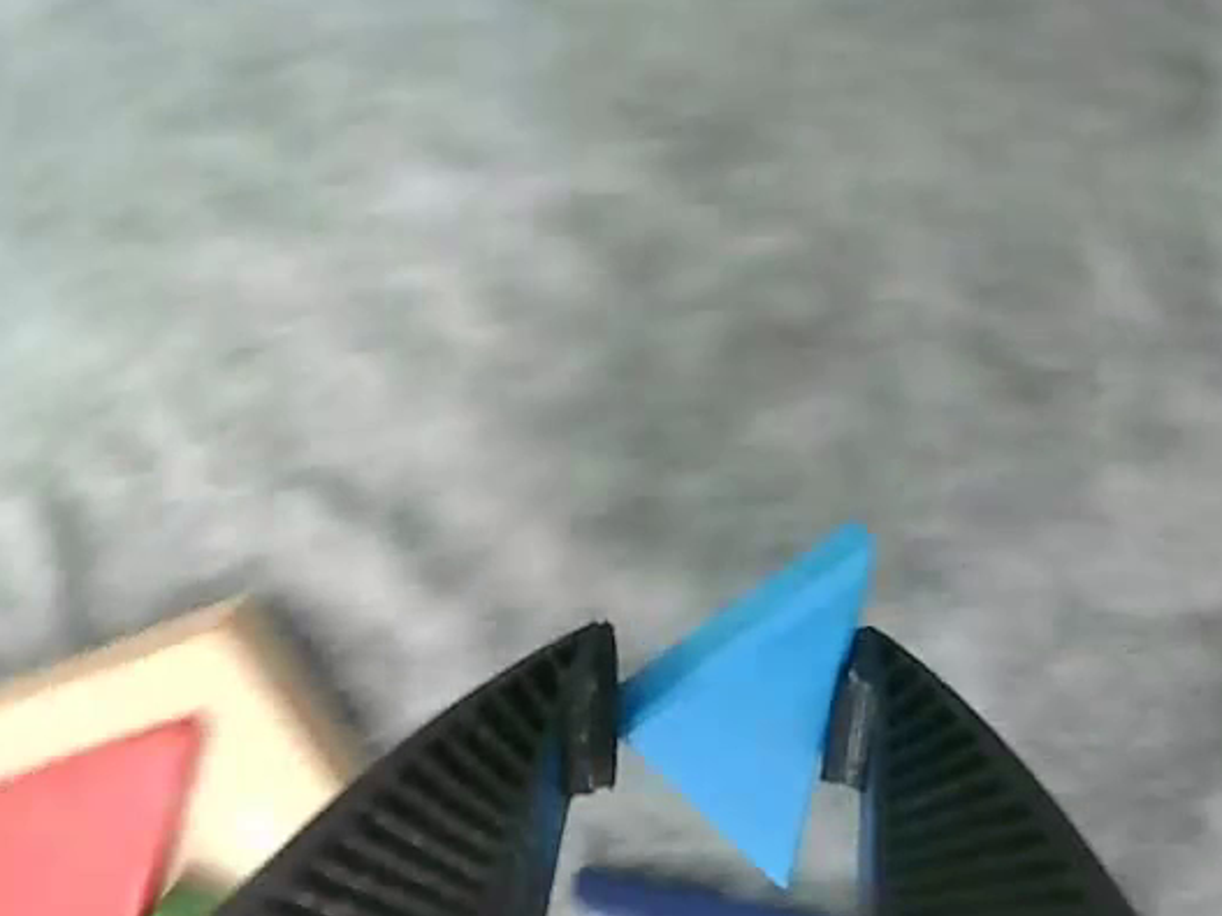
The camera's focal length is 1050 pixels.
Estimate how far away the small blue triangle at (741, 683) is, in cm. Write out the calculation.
True size ~ 1.9 cm
Opposite edges: (655, 661), (828, 707)
Apparent size = sqrt((828 - 655)**2 + (707 - 661)**2) = 179 px
Depth = focal length * true size / apparent size = 1050 * 1.9 / 179 = 11.1 cm
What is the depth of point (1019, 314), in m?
0.119
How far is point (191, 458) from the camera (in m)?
0.132
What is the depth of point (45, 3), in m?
0.112
